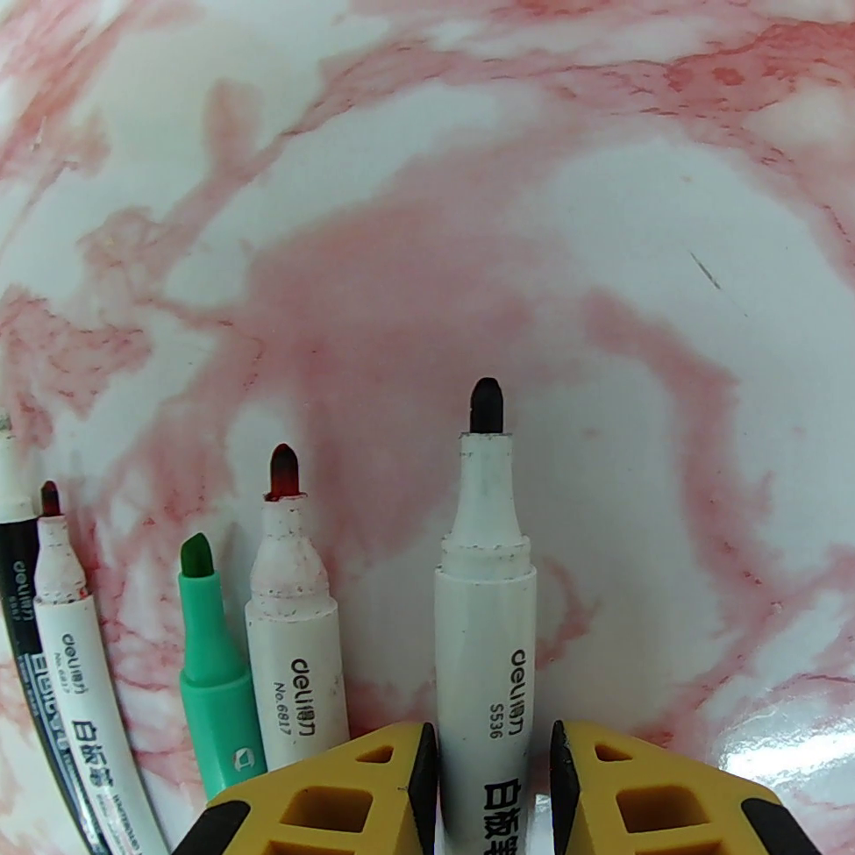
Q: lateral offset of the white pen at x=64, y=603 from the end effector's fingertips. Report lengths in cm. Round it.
8 left

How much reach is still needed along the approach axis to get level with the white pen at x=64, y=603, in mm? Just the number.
14

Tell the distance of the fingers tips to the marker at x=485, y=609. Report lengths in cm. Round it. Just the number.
3

